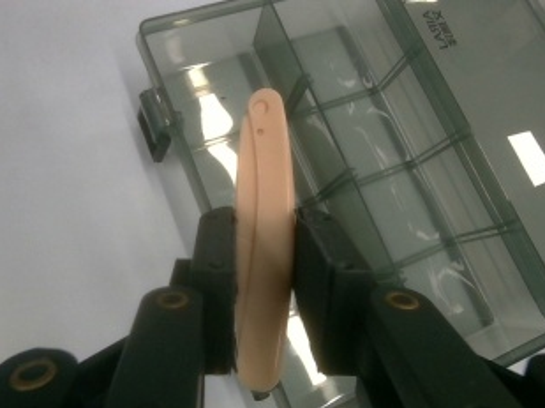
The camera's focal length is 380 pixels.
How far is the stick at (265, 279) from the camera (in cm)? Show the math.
Actual size ≈ 7.0 cm
Endpoints: (265, 89), (265, 391)
Apparent size = 391 − 89 = 302 px
Distance from the camera = focal length × actual size ÷ apparent size = 380 × 7.0 ÷ 302 = 8.8 cm
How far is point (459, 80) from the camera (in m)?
0.222
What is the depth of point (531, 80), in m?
0.230
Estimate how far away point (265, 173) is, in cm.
8.6
